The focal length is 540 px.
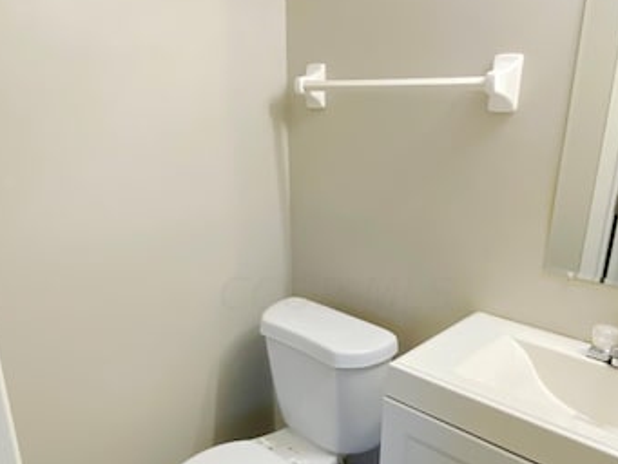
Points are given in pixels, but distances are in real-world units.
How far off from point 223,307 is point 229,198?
351mm

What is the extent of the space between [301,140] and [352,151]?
8.8 inches

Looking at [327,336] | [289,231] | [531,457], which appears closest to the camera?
[531,457]

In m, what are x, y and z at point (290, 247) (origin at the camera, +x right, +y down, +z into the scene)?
(-0.06, 0.06, 1.93)

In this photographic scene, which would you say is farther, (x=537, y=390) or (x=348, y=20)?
(x=348, y=20)

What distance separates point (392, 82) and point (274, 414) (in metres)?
1.26

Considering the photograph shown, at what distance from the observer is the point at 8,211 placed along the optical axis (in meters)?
1.27

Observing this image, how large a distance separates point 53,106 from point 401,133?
34.4 inches

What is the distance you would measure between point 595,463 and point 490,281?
2.01ft

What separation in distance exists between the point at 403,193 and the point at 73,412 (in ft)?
3.57

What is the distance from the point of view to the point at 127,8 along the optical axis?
1407 mm

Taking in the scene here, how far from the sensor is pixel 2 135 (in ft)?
4.09

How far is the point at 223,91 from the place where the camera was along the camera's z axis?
1.64m

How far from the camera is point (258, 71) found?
1.73 meters

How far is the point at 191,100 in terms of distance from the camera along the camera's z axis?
1.57 m

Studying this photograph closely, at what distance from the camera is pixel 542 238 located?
131 cm

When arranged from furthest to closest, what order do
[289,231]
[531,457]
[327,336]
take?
[289,231] → [327,336] → [531,457]

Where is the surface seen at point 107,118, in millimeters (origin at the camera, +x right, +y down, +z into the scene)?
(-493, -272, 1404)

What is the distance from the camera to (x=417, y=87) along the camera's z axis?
1465mm

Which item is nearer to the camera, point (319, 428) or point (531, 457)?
point (531, 457)

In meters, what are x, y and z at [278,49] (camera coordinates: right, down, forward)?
(-0.09, -0.56, 1.77)

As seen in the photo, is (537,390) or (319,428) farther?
(319,428)

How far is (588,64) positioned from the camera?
3.90ft
